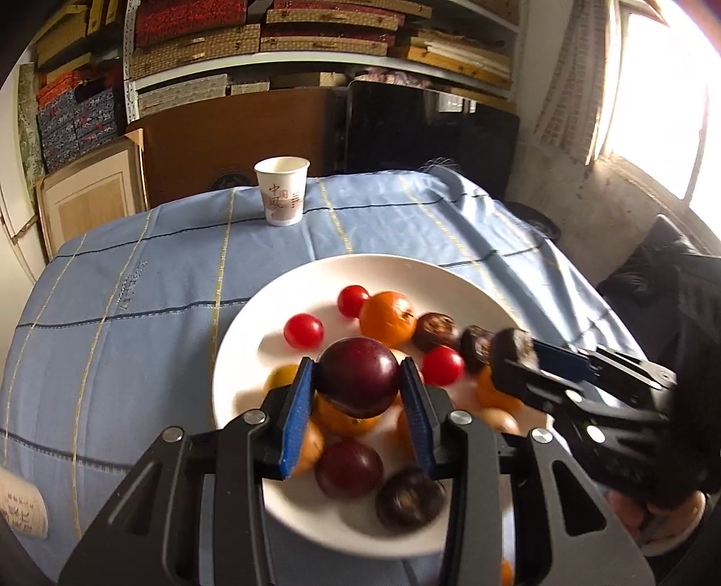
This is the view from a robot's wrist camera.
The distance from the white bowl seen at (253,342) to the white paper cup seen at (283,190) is 211 millimeters.
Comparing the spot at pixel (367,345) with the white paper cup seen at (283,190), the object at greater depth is the white paper cup seen at (283,190).
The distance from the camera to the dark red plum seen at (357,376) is 109 millimeters.
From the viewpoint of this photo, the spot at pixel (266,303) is 220 millimeters away.
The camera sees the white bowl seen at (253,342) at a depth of 201 millimeters.
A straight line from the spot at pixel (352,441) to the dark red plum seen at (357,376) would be 58 millimeters long.
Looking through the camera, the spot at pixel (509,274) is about 317 millimeters away.
